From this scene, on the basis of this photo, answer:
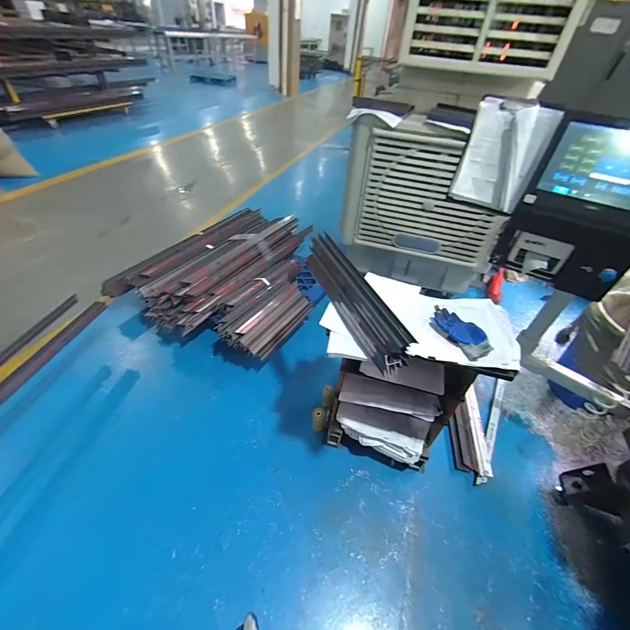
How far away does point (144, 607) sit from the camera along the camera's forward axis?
3.534ft

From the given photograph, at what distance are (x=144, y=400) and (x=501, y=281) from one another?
104.94 inches

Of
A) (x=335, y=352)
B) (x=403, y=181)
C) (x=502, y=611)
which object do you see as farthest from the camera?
(x=403, y=181)

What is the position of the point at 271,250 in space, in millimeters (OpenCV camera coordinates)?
(-316, -472, 2274)

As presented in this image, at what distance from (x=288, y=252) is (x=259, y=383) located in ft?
3.920

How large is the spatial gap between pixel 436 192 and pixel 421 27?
2.609 feet

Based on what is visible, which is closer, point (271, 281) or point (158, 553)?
point (158, 553)

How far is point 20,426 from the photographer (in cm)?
141.2

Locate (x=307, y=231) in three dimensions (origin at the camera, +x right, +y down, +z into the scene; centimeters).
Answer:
(-6.6, -70.0, 262.2)

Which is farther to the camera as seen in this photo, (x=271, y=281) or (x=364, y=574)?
(x=271, y=281)

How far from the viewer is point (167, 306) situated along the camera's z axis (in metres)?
1.745

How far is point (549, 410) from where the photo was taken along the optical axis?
179.6cm

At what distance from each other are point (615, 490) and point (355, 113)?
6.833 ft

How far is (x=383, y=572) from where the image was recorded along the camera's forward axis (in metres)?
1.168

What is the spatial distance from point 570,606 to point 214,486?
1457 millimetres

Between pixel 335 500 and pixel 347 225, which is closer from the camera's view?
pixel 335 500

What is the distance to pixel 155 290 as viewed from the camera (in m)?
1.789

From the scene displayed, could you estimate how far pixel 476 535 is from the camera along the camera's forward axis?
130.3cm

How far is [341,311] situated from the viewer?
1.017 metres

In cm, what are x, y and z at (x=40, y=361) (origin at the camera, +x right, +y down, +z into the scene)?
(-132.6, 22.6, 150.7)

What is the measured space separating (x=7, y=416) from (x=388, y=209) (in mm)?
2224

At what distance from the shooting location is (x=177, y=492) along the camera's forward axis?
4.551ft

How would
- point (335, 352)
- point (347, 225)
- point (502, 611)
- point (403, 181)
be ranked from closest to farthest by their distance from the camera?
point (335, 352) → point (502, 611) → point (403, 181) → point (347, 225)
